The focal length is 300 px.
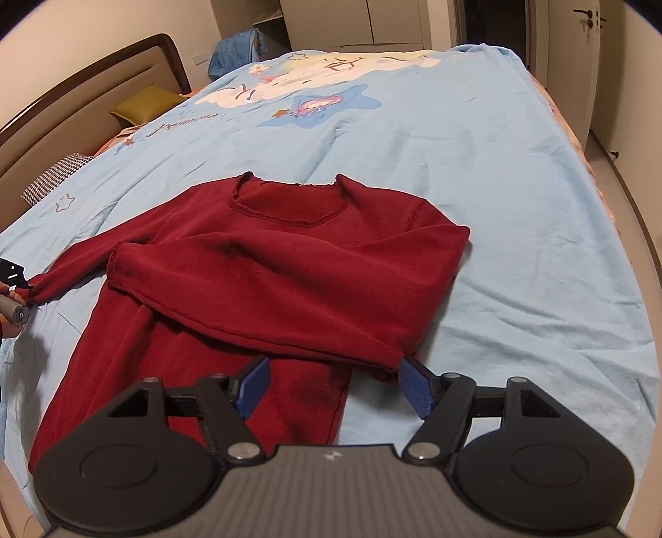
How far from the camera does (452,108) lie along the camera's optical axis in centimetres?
47.8

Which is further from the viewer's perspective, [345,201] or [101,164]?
[101,164]

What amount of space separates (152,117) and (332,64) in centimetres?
113.4

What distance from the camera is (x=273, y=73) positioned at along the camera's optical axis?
1116 millimetres

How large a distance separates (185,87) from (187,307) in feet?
7.620

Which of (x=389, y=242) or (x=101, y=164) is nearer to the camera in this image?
(x=389, y=242)

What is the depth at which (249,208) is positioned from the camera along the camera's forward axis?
0.363 meters

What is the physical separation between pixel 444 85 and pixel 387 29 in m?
2.054

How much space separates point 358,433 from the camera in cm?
19.7

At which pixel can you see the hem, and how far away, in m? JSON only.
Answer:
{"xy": [252, 343], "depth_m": 0.232}

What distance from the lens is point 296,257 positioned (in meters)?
0.263

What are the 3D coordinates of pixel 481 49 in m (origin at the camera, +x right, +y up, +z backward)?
(0.519, 0.838, -0.745)

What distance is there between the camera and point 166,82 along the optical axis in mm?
1583

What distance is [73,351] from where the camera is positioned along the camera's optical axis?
30.0cm

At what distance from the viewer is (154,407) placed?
6.9 cm

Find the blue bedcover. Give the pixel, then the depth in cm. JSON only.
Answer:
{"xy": [517, 215], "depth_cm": 28.2}

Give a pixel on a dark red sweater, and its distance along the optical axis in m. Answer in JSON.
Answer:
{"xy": [257, 282], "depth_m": 0.271}

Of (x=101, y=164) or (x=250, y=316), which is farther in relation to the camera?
(x=101, y=164)

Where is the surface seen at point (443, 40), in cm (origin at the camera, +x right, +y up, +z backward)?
(87.0, 196.9, -173.9)

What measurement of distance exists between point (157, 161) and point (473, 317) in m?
0.779
